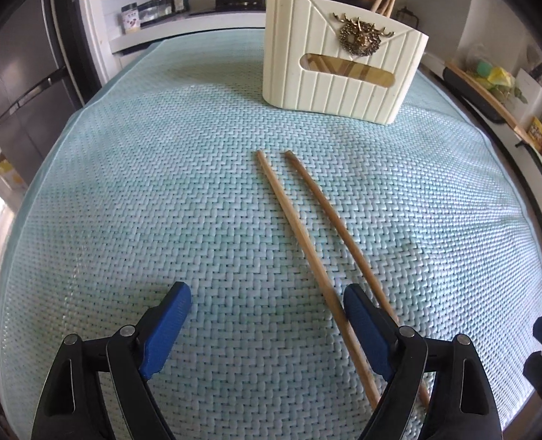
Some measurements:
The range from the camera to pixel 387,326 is 7 cm.
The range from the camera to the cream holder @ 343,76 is 17 cm.
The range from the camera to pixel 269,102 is 21 cm.
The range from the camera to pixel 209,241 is 13 cm.
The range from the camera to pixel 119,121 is 20 cm.
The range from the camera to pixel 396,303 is 11 cm.
